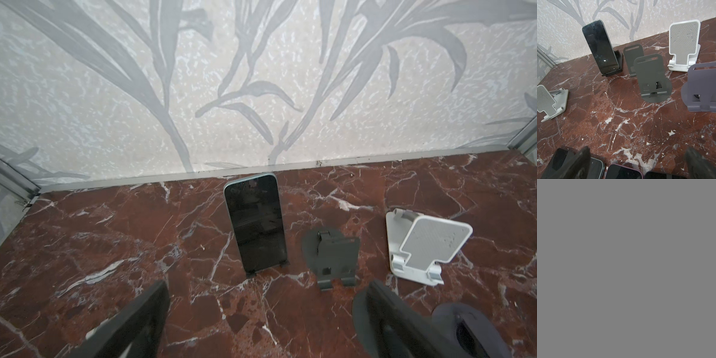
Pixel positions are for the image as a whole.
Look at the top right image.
<question>Jaw opening for the phone at (599, 47)? Reply in plain English.</question>
<answer>Around 7.0 centimeters across.</answer>
<question>How far does the phone at (599, 47) lie from the point of view of this shot? Reply in plain English.</question>
<answer>Around 33.3 centimeters.</answer>
